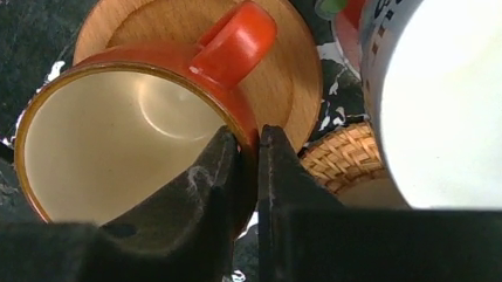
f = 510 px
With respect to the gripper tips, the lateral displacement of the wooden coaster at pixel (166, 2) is 29 millimeters to the left.
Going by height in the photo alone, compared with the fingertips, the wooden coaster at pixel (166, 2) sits higher.
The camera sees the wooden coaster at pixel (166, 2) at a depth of 173 millimeters.
